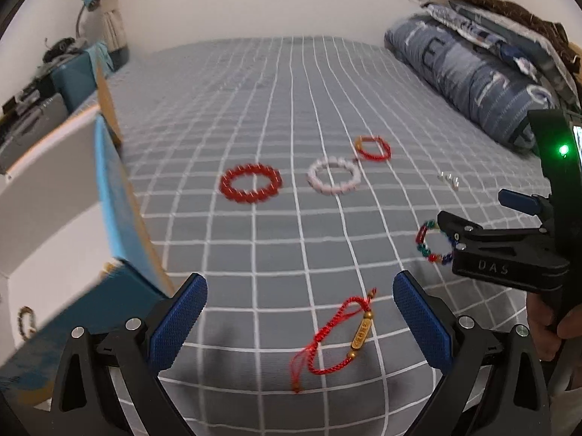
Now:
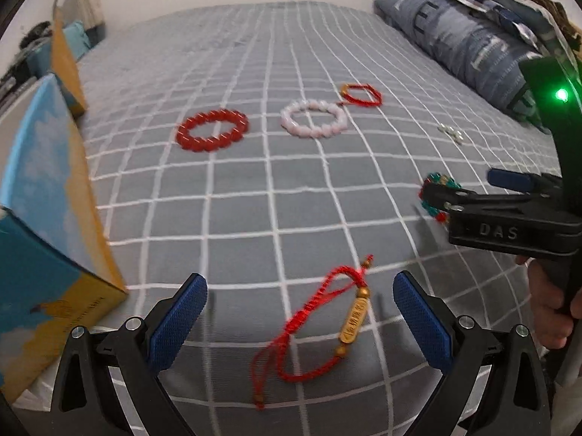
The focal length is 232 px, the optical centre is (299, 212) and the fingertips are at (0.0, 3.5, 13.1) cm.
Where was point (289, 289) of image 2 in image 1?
[317, 312]
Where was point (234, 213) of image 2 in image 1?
[274, 256]
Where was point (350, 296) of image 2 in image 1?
[359, 317]
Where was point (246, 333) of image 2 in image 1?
[287, 342]
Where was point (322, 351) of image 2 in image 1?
[339, 354]
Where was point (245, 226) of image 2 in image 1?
[283, 266]
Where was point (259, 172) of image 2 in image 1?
[292, 224]
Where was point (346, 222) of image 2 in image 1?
[358, 264]
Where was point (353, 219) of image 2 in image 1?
[363, 261]
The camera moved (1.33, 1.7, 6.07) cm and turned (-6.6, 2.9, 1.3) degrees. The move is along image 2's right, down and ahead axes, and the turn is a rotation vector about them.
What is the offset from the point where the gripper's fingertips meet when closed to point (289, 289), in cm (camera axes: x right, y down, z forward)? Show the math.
In image 1: (317, 312)
Lens distortion: small
Without the rotation = (317, 312) rotated by (6.6, -2.9, -1.3) degrees = (307, 281)
Parallax in x = 307 − 289 = 18 px
Pixels from centre = 307 − 299 = 8 px
Depth = (focal length × move right − pixels from centre × move ahead) / parallax = (232 × 1.33 − 8 × 6.07) / 18 = (308.56 − 48.56) / 18 = 260 / 18 = 14.4 cm
Right of the camera = (x − centre x) × depth / focal length = (289 − 299) × 14.4 / 232 = -0.6 cm
Down from the camera = (y − centre y) × depth / focal length = (289 − 212) × 14.4 / 232 = 4.8 cm
Offset = (right, down, depth) − fingertips = (-0.6, 4.8, 14.4) − (0.0, 3.5, 13.1) = (-0.6, 1.3, 1.3) cm
Between the fingers? maybe
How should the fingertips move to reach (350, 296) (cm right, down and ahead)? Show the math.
In image 1: (359, 317)
Lens distortion: too large to triangulate
Estimated depth ≈ 13.2 cm
Right of the camera ≈ 3.1 cm
Down from the camera ≈ 5.1 cm
Offset = (right, down, depth) − fingertips = (3.1, 5.1, 13.2) − (0.0, 3.5, 13.1) = (3.1, 1.6, 0.1) cm
Between the fingers? maybe
